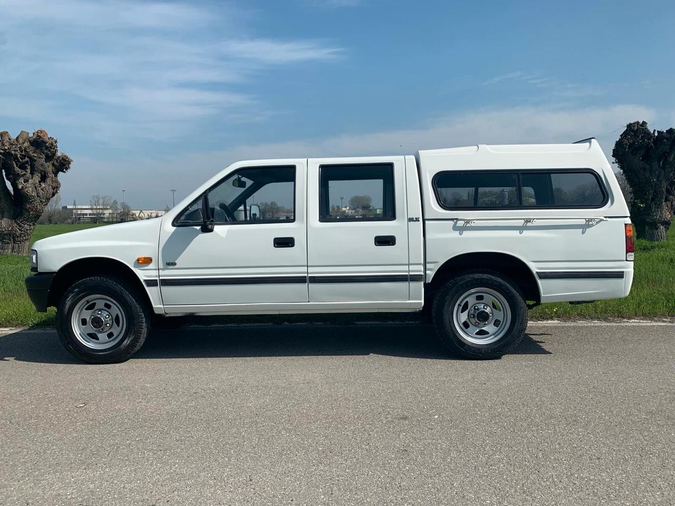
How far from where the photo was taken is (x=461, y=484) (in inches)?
124

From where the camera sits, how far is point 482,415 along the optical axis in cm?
418

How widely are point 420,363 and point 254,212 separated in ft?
7.28

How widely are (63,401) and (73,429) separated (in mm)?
710

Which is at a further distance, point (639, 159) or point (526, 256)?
point (639, 159)

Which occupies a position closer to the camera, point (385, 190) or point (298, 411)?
point (298, 411)

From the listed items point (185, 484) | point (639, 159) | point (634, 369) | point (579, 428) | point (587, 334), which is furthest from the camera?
point (639, 159)

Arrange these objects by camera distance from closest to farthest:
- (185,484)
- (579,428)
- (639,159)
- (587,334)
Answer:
(185,484)
(579,428)
(587,334)
(639,159)

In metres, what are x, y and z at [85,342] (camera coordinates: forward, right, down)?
(5.86, -2.55, 0.91)

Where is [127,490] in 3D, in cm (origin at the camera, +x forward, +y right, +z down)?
(315, -114, 129)

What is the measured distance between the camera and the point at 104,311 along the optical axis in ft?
19.4

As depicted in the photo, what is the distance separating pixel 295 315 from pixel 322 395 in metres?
3.07

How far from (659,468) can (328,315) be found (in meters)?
4.88

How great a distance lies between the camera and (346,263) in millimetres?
5727

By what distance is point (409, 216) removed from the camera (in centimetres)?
571

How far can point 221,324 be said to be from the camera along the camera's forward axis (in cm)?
756

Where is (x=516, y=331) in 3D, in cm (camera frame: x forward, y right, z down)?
(571, 176, 78)

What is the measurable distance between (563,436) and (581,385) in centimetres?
124

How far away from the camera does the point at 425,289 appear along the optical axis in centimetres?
605

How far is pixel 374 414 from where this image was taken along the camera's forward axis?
4238mm

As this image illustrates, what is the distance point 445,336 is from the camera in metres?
5.75

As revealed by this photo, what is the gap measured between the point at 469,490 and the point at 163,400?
8.59 feet
